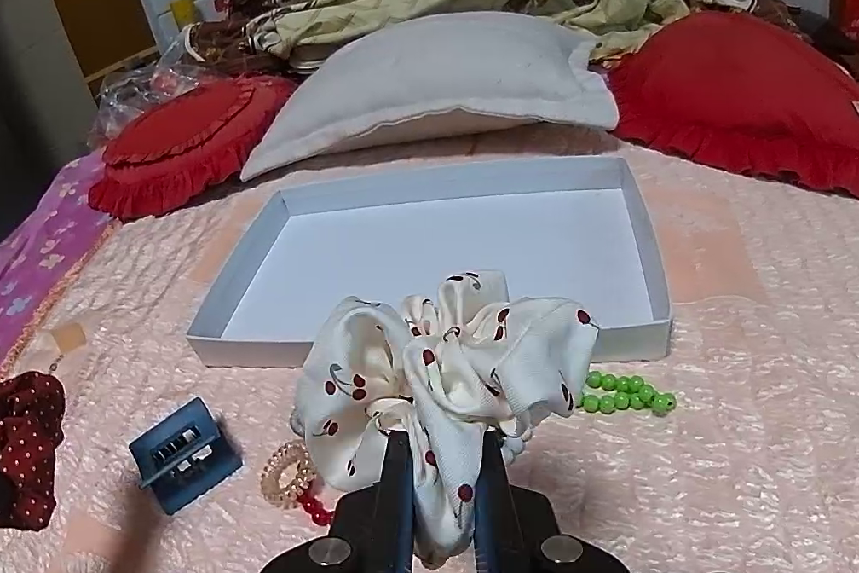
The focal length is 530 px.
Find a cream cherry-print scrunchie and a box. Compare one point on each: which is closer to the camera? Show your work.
Cream cherry-print scrunchie: at (446, 369), depth ~ 11.9 cm
Box: at (564, 227), depth ~ 41.7 cm
Comparison: 11.9 < 41.7
Answer: cream cherry-print scrunchie
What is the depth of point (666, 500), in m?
0.239
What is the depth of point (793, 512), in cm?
21.0
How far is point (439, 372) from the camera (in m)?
0.118
